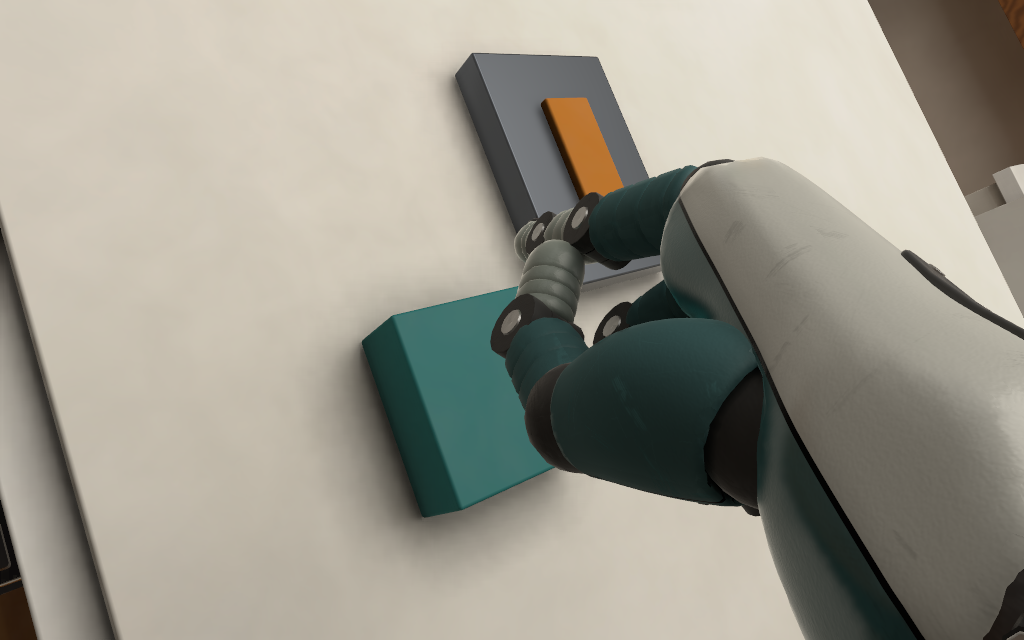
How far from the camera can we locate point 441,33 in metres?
0.476

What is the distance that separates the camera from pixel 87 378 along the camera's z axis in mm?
296

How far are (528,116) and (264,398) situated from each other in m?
0.252

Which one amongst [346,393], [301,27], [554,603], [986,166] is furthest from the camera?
[986,166]

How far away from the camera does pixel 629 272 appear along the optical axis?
1.519 ft

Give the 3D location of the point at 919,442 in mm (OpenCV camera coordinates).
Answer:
(42, 13, 71)

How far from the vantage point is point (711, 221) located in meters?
0.120

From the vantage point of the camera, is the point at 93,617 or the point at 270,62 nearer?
the point at 93,617

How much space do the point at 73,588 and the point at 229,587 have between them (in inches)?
2.43

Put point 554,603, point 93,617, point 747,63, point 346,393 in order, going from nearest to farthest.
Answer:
point 93,617, point 346,393, point 554,603, point 747,63

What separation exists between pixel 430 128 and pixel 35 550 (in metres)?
0.308

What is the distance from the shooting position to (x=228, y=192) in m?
0.357

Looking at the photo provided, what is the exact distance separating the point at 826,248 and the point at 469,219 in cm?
34.8

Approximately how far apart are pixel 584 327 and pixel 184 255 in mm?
246

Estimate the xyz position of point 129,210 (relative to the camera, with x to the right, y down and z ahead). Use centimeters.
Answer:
(-18.4, -5.3, 32.7)

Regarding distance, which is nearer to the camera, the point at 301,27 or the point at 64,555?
the point at 64,555

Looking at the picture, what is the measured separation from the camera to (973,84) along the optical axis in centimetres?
286.1

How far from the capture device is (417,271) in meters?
0.403

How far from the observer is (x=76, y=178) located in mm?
319

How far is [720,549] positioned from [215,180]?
387mm

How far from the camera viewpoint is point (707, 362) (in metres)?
0.098

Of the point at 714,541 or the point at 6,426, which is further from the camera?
the point at 714,541

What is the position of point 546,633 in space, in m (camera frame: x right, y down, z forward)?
(0.019, 0.171, 0.373)
